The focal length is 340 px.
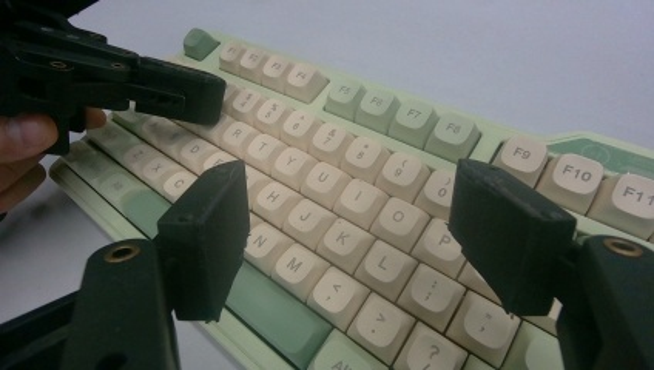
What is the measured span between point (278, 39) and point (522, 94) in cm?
18.5

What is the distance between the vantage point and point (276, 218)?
0.144m

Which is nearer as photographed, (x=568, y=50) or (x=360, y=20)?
(x=568, y=50)

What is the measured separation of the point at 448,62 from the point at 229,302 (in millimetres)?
198

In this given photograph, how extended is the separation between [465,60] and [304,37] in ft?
0.408

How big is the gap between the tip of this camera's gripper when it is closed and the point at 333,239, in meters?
0.025

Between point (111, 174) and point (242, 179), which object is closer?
point (242, 179)

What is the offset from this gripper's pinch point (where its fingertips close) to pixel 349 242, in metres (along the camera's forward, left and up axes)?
(0.018, 0.000, -0.016)

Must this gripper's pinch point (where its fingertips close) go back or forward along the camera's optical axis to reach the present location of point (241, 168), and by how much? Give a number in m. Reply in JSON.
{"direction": "back", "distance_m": 0.018}

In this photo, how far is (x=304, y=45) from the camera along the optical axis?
262 millimetres

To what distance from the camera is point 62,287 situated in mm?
175

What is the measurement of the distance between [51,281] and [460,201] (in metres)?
0.209

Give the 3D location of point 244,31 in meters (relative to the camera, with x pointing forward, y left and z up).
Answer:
(0.290, 0.071, 0.133)

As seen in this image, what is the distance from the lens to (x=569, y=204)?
4.76 inches

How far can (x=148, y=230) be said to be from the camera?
0.153 m

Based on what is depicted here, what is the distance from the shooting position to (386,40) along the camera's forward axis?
0.248m

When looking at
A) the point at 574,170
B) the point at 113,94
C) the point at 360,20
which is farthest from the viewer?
the point at 360,20

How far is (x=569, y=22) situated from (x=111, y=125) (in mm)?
302

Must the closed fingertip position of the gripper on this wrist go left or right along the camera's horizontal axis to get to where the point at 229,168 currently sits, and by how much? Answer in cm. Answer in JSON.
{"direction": "left", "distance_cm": 3.6}

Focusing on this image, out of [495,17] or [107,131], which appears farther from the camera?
[495,17]

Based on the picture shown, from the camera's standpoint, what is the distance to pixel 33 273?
0.183m

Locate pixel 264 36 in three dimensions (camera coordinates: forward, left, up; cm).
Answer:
(28.0, 5.2, 12.5)

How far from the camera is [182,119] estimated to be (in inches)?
6.78

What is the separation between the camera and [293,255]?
13.2cm

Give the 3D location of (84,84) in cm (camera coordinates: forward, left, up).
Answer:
(13.8, 10.0, 4.2)

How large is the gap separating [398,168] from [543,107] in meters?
0.112

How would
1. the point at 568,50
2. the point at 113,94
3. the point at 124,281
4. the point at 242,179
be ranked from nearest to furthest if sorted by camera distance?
the point at 124,281 < the point at 242,179 < the point at 113,94 < the point at 568,50
